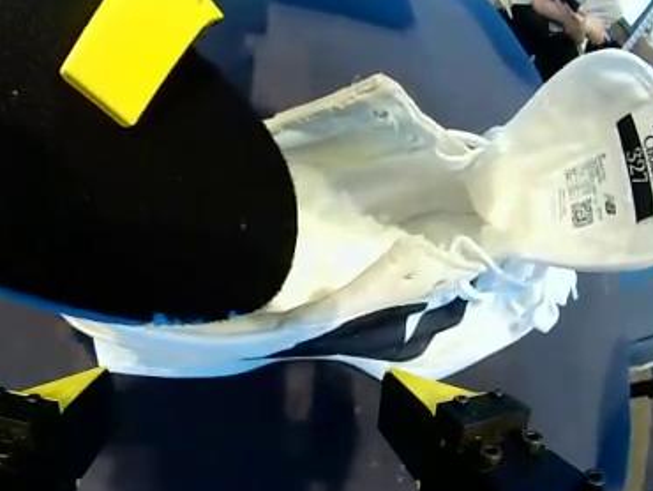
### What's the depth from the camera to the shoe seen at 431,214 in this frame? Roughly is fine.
17 cm

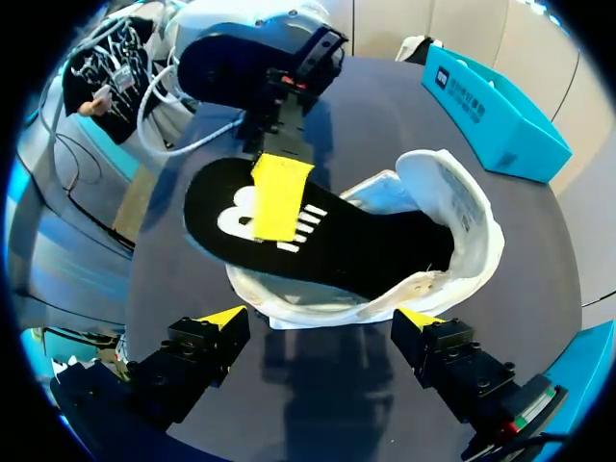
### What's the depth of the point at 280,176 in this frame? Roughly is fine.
9 cm

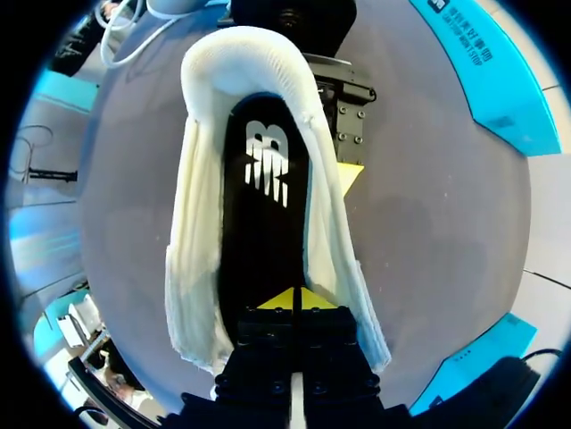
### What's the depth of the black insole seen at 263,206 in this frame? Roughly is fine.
11 cm

